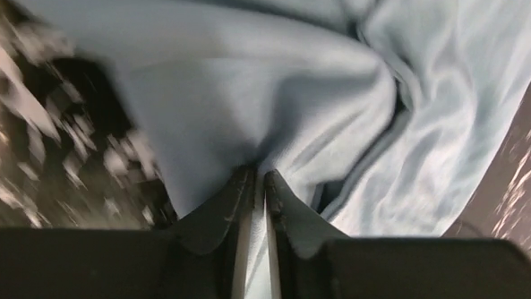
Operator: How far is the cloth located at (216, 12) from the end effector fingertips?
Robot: 7.1cm
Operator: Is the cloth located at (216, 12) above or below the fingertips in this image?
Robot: above
